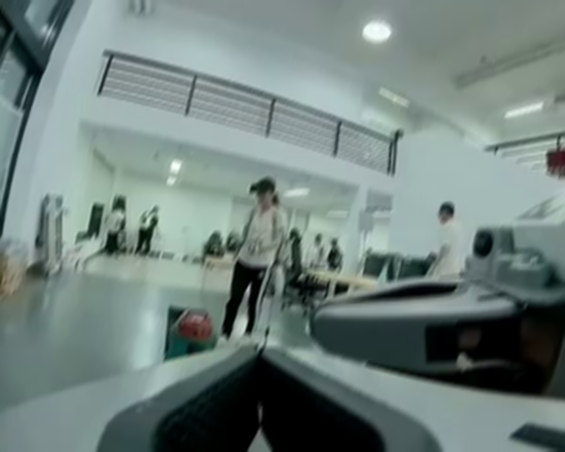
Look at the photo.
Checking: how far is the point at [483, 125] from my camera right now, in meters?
7.80

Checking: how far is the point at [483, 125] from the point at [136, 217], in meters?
10.70

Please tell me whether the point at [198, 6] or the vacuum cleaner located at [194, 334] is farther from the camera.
point at [198, 6]

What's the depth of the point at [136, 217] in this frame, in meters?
6.87

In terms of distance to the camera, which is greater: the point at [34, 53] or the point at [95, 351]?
point at [34, 53]

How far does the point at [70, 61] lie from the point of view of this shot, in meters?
2.70

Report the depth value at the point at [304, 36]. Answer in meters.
5.20

